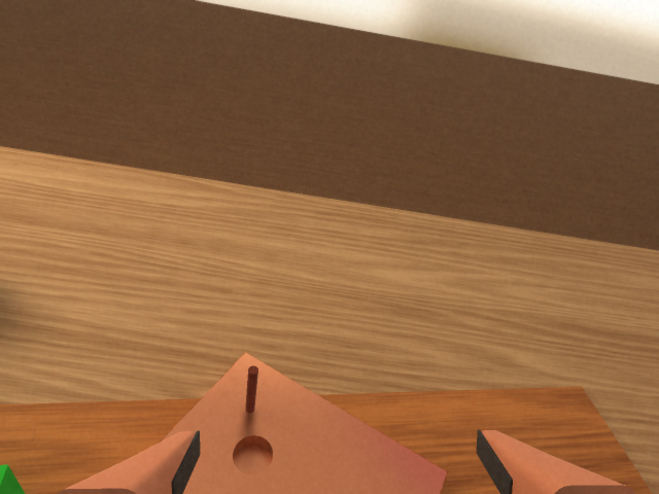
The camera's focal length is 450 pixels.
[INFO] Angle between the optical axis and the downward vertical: 53°
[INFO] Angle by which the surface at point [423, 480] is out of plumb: 90°
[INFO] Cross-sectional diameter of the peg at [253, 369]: 5 millimetres
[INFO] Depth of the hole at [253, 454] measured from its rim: 8 millimetres
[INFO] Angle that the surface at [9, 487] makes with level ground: 90°
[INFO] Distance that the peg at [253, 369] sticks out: 33 millimetres
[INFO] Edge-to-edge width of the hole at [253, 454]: 19 millimetres
